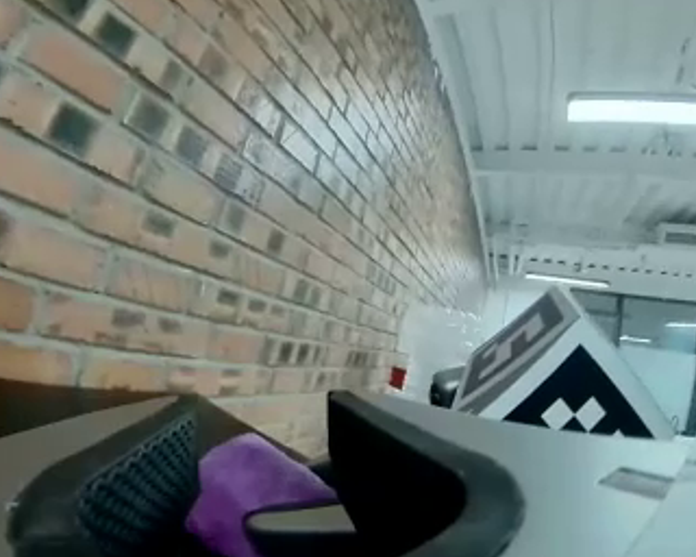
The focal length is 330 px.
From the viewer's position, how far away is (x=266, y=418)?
0.62m

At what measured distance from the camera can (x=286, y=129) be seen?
517mm

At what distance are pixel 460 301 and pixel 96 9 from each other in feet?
9.04

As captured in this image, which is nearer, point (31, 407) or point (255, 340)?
point (31, 407)

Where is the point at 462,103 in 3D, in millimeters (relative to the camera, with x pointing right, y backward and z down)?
(910, -2267, -1262)

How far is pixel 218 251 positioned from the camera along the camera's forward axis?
0.43 metres

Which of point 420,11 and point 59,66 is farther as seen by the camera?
point 420,11

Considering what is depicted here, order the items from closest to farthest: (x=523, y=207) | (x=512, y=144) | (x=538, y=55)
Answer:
(x=538, y=55) → (x=512, y=144) → (x=523, y=207)

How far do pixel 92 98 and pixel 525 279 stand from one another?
5.53m

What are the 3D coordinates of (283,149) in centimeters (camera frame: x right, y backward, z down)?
(-10.3, -52.0, -22.0)

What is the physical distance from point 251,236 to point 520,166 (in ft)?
9.50

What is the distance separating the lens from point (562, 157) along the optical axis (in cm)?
256.0

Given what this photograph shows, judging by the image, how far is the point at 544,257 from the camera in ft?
15.54

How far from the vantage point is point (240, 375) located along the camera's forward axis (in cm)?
52.8

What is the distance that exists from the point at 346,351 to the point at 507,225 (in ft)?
12.87

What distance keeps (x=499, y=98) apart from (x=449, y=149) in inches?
36.08

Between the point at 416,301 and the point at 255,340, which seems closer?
the point at 255,340

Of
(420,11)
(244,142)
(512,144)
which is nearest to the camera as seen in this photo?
(244,142)

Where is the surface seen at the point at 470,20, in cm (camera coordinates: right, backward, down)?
(78.6, -153.9, -140.5)

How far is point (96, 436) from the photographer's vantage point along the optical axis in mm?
59

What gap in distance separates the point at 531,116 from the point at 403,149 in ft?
6.11

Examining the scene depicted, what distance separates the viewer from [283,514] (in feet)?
0.50

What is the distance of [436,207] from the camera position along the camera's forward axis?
5.022 ft
